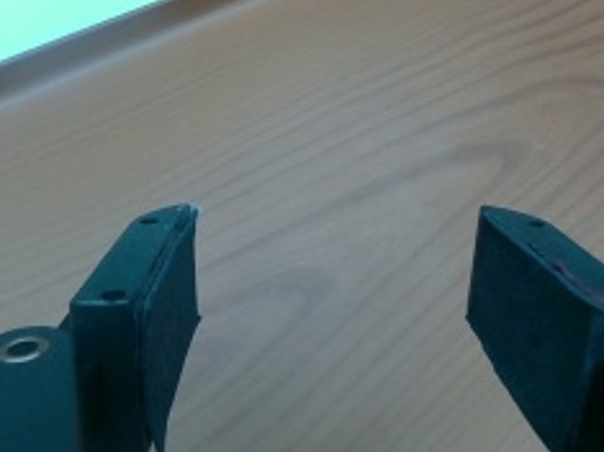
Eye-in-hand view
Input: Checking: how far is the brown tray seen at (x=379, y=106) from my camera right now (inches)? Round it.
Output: Close to 9in.
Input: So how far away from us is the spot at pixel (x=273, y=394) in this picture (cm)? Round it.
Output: 16cm from the camera.
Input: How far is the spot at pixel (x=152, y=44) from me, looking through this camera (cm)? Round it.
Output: Depth: 24cm.
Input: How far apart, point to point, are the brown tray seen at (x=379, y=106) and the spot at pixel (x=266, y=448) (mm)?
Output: approx 141mm
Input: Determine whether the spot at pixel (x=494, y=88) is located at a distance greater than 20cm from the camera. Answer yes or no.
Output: yes
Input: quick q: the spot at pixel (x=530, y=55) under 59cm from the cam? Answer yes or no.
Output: yes
